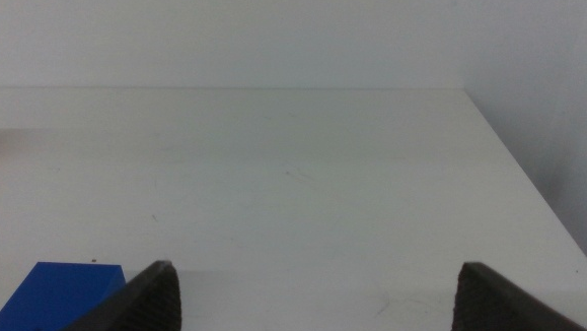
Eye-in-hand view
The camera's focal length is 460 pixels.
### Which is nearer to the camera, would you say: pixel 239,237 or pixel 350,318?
pixel 350,318

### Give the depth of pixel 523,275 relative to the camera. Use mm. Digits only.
327

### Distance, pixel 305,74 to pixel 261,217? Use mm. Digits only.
294

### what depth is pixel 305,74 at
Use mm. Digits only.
623

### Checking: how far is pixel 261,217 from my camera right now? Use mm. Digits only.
385

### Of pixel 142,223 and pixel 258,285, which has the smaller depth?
pixel 258,285

